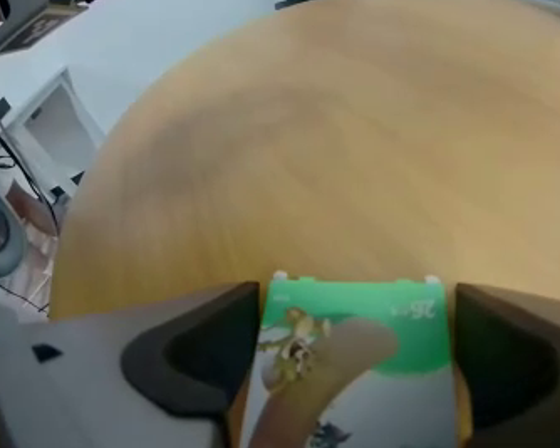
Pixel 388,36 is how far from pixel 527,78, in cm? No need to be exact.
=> approx 18 cm
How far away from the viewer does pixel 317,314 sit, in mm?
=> Around 87 mm.
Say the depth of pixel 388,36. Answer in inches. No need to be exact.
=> It's about 9 in away.
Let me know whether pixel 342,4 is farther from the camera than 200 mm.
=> Yep
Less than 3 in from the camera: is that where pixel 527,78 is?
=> Nope
